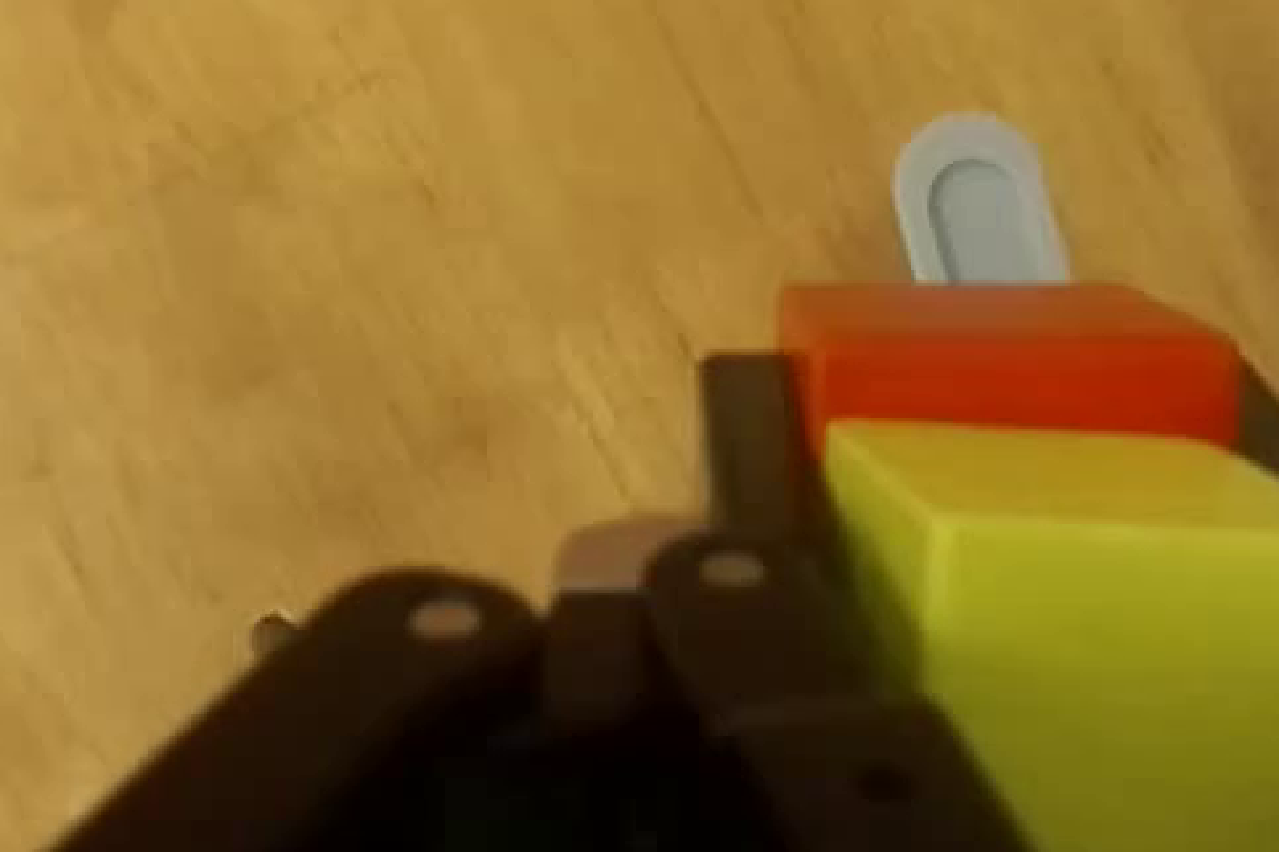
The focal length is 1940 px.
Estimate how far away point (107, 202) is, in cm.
32.7
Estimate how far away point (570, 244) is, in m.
0.314
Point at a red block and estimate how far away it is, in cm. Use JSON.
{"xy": [1012, 363], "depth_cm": 15.2}
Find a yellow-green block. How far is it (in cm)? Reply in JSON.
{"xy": [1171, 676], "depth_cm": 11.7}
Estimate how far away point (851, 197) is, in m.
0.304
